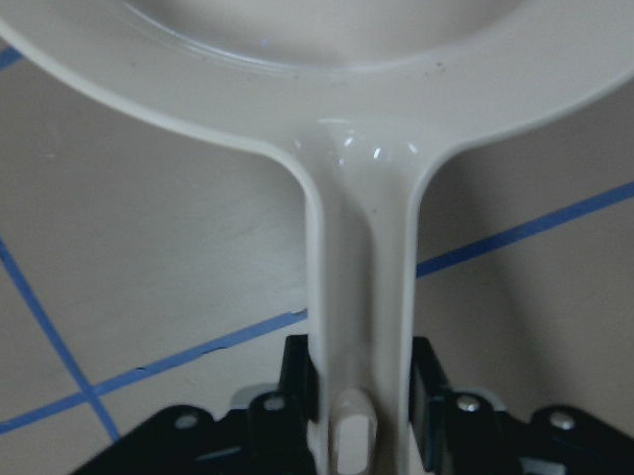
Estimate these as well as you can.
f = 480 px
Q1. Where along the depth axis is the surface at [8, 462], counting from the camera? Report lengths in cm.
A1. ~38.0 centimetres

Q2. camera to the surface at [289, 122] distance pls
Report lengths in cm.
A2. ~14.7 centimetres

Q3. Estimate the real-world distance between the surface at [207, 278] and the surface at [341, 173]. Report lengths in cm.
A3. ~21.1 centimetres

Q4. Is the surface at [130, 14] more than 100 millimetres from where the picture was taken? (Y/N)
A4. Y

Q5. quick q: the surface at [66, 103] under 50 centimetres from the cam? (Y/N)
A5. Y

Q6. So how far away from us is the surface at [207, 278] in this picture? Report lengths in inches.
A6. ~13.1 inches

